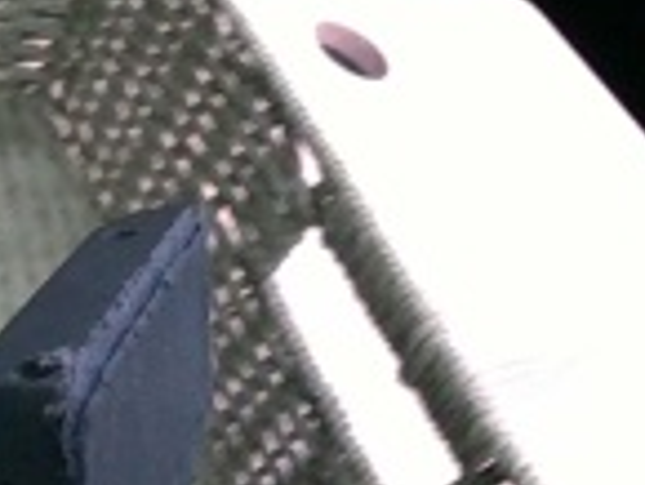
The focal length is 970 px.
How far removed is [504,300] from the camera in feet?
1.54

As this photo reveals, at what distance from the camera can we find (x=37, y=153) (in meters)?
0.37

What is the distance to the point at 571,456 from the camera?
0.42 meters

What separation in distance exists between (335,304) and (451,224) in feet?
0.35

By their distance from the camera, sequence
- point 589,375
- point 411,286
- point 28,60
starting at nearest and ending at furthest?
point 411,286 → point 28,60 → point 589,375

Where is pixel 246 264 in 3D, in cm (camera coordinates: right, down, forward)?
(-2.2, 0.6, 29.4)

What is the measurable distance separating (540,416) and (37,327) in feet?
1.26

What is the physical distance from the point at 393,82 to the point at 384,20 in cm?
6.7

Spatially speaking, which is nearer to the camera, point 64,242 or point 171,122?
point 171,122

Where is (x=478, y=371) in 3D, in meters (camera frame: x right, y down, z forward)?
(0.069, 0.057, 0.424)

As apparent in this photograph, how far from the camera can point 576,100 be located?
670mm

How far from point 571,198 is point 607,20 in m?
1.24

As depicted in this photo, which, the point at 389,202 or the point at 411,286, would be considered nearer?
the point at 411,286

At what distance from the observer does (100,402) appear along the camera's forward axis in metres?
0.06

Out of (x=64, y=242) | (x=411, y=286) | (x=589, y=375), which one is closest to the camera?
(x=411, y=286)

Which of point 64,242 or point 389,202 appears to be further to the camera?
point 389,202

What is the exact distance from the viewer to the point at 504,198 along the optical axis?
1.750ft

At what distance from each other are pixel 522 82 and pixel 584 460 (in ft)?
1.00

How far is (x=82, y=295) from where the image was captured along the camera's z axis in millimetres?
70

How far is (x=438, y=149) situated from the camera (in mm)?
531

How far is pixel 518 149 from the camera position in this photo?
1.887 feet

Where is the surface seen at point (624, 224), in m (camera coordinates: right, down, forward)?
(0.187, -0.011, 0.582)

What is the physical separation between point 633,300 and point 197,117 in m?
0.32
